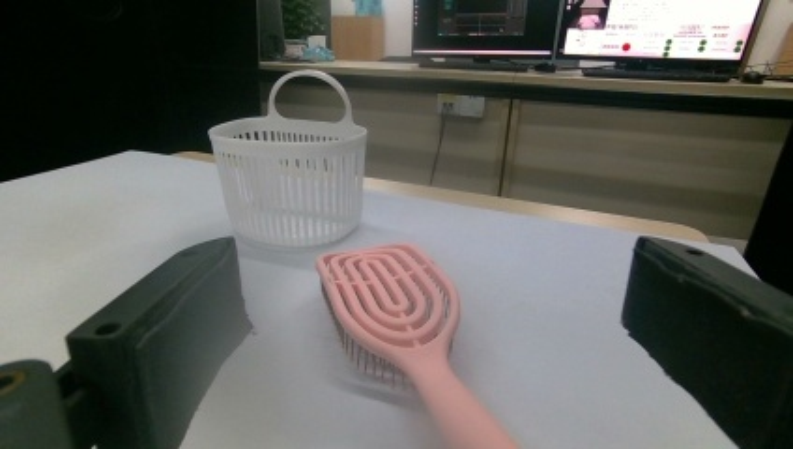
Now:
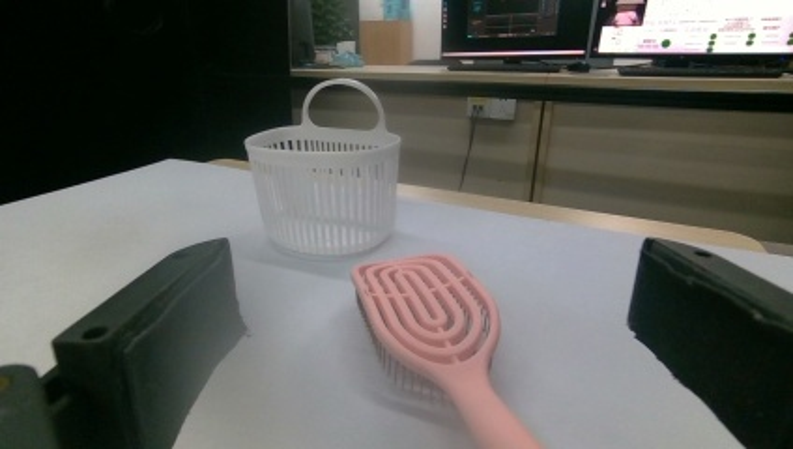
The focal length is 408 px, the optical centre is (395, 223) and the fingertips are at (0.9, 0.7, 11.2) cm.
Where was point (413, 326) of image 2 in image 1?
[375, 312]
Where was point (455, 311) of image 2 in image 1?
[417, 298]
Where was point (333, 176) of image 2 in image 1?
[300, 167]
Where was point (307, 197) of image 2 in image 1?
[274, 188]
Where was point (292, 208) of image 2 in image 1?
[258, 199]
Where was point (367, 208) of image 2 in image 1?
[334, 200]
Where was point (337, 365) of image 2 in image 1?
[301, 352]
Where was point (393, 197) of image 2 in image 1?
[360, 189]
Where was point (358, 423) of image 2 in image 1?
[321, 407]
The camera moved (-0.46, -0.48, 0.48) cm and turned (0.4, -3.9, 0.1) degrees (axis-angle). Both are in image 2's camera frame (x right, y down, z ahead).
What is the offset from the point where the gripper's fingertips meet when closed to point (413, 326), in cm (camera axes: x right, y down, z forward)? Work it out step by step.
Same point in image 1: (375, 312)
Lens distortion: small
Without the rotation = (375, 312) rotated by (-0.4, 3.9, -0.1) degrees = (403, 315)
Disparity in y = 315 - 326 = -11 px
Pixels from centre = 315 - 223 = 92 px
Depth = (focal length * move down - pixels from centre * move ahead) / disparity = (408 * (-0.48) - 92 * 0.48) / (-11) = (-195.84 - 44.16) / (-11) = -240 / (-11) = 21.8 cm
Right of the camera = (x - centre x) * depth / focal length = (413 - 395) * 21.8 / 408 = 1.0 cm
Down from the camera = (y - centre y) * depth / focal length = (326 - 223) * 21.8 / 408 = 5.5 cm
Offset = (right, down, depth) - fingertips = (1.0, 5.5, 21.8) - (0.9, 0.7, 11.2) = (0.1, 4.8, 10.6) cm
Is that point where the fingertips would close? no
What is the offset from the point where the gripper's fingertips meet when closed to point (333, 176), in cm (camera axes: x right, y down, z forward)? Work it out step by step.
Same point in image 1: (300, 167)
Lens distortion: small
Without the rotation = (300, 167) rotated by (-0.4, 3.9, -0.1) degrees = (329, 171)
Disparity in y = 171 - 176 = -5 px, too small to triangulate
Depth ~ 32.0 cm
Right of the camera = (x - centre x) * depth / focal length = (333 - 395) * 32.0 / 408 = -4.9 cm
Down from the camera = (y - centre y) * depth / focal length = (176 - 223) * 32.0 / 408 = -3.7 cm
Offset = (right, down, depth) - fingertips = (-4.9, -3.7, 32.0) - (0.9, 0.7, 11.2) = (-5.8, -4.4, 20.8) cm
Is that point where the fingertips would close? no
